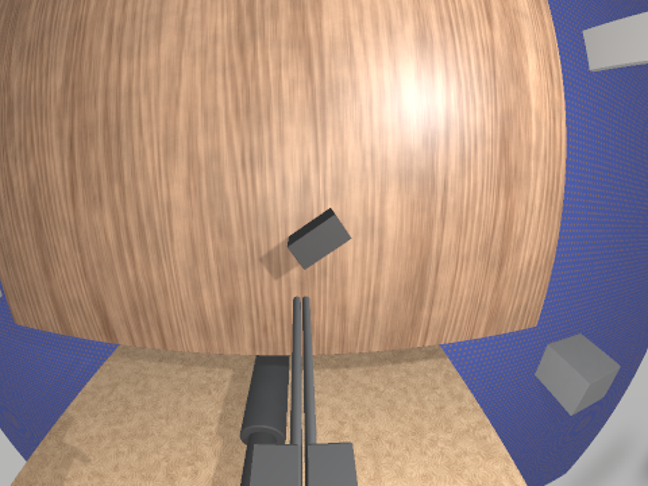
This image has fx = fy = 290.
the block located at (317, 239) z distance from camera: 13 inches
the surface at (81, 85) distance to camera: 11 inches
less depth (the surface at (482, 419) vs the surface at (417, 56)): The surface at (417, 56)
